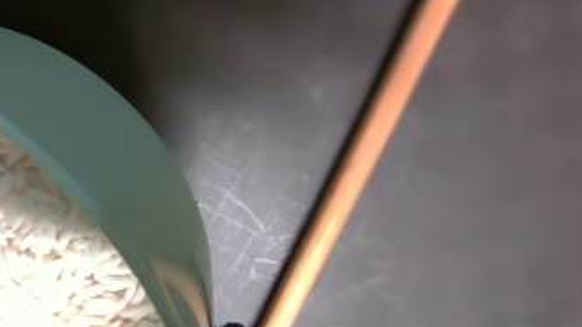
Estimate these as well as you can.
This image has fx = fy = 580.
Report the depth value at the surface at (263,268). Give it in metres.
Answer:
around 0.165 m
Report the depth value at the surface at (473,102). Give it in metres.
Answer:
around 0.160 m
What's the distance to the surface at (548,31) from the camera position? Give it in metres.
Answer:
around 0.157 m
